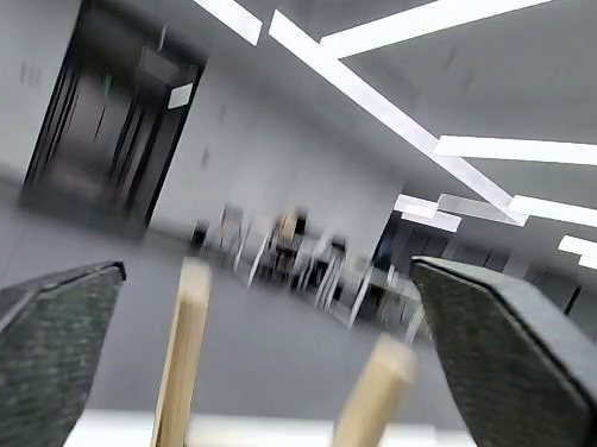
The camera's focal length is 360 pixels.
Operator: How much deeper does the surface at column 370, row 423 sit in the image than the surface at column 567, row 377? Measure in cm. Return JSON.
Robot: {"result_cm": 9.2}
Operator: If I'm looking through this camera, how far away is the surface at column 522, row 433? Measure in cm. Return JSON.
Robot: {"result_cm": 6.7}
Operator: please estimate depth for the surface at column 500, row 310
Measure in cm. Return JSON.
Robot: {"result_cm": 7.0}
Operator: In this picture, how far from the camera is the surface at column 421, row 287? Measure in cm. Return JSON.
Robot: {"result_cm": 9.8}
Operator: What's the depth to the surface at column 381, row 352? Measure in cm. Return JSON.
Robot: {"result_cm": 16.1}
Operator: Work out how far the surface at column 87, row 275 is from the camera's viewpoint. Measure in cm. Return JSON.
Robot: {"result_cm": 8.4}
